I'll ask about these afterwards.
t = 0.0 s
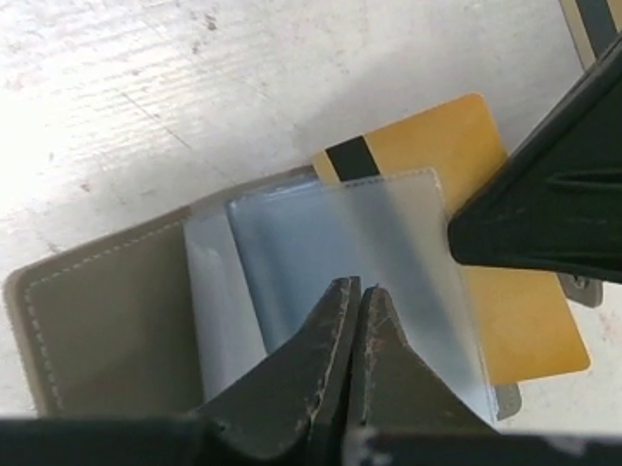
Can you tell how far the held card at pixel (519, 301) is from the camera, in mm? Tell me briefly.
181 mm, roughly.

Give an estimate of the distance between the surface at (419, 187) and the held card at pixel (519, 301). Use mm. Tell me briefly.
roughly 42 mm

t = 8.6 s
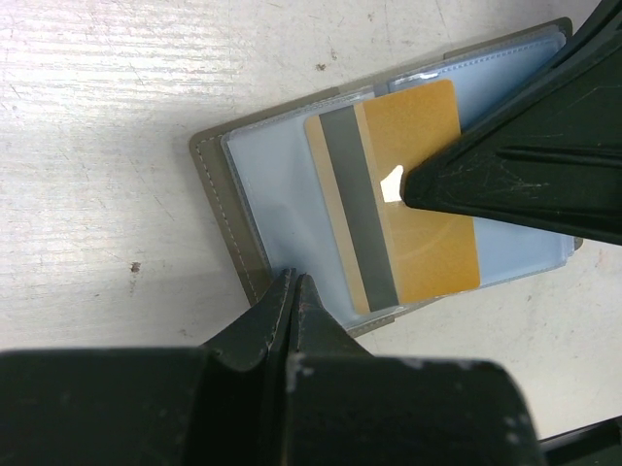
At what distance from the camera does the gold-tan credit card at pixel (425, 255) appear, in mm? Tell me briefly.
Maybe 149 mm.

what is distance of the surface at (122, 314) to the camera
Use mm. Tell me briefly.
138 mm.

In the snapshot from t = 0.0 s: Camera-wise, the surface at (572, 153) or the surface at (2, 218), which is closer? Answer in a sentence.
It's the surface at (572, 153).

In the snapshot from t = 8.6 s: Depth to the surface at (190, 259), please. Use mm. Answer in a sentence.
Its depth is about 140 mm.

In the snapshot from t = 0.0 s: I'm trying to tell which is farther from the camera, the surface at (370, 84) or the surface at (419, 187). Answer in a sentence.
The surface at (370, 84) is further away.

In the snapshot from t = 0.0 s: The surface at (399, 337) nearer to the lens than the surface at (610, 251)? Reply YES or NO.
YES

